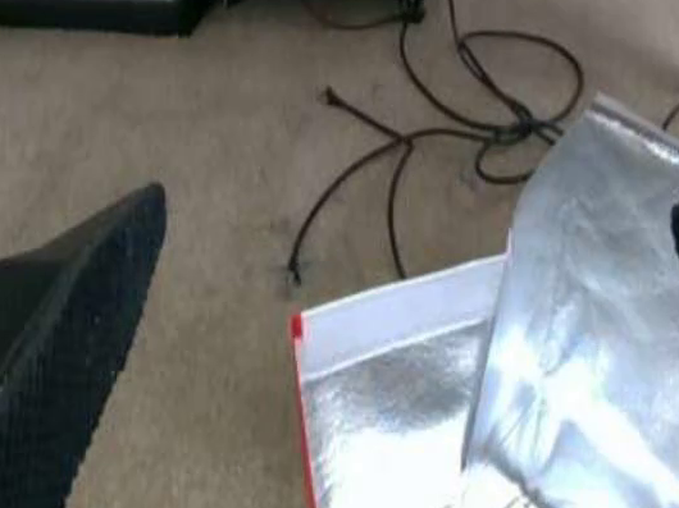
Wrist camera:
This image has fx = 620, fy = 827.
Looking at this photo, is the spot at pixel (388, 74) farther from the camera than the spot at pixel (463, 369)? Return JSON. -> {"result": true}
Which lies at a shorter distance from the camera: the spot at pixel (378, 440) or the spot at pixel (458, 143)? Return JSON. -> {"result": "spot at pixel (378, 440)"}
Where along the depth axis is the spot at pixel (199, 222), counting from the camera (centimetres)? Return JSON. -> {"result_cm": 74.3}
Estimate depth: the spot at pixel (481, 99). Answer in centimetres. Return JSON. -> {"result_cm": 84.2}
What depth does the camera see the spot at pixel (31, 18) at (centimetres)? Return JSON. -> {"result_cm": 104.0}
